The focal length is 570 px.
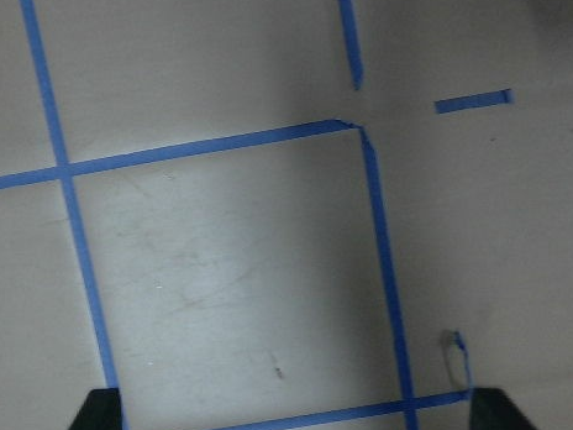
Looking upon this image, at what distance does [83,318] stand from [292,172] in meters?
0.21

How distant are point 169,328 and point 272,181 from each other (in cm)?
14.8

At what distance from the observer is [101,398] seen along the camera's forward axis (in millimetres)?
137

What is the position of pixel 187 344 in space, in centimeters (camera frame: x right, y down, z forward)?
(-8.2, 10.6, 47.3)

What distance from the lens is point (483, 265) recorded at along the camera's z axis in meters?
0.47

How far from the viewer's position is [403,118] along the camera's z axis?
44.9 centimetres

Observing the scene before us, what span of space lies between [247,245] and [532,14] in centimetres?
28.2

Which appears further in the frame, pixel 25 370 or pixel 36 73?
pixel 25 370

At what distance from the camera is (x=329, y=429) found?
19.31 inches

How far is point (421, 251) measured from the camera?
1.536 feet

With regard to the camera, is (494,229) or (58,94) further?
(494,229)

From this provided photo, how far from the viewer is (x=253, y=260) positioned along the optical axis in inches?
18.25

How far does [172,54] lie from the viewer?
1.423 ft

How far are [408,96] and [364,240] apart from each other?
4.63 inches

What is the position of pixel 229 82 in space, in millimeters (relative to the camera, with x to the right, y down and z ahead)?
(-45, -103, 439)

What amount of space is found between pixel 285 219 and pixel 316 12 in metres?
0.16

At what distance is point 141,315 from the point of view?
1.533 ft

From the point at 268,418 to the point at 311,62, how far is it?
0.964ft

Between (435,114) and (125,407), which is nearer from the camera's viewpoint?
(435,114)

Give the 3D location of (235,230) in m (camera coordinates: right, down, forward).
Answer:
(-0.041, 0.012, 0.459)

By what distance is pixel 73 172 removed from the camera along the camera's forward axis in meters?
0.45
